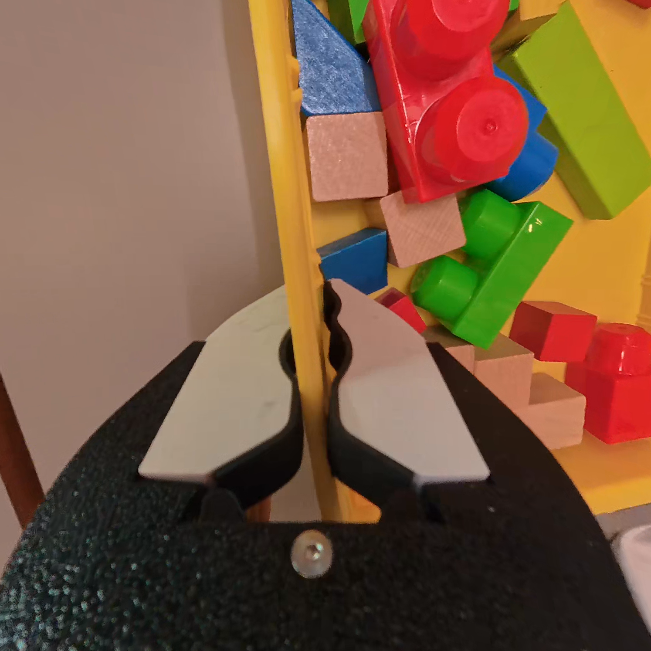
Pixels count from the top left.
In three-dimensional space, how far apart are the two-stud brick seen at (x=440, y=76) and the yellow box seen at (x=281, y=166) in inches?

2.7 inches

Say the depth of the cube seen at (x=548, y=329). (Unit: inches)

6.9 inches

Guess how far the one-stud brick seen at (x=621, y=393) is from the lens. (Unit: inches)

7.3 inches

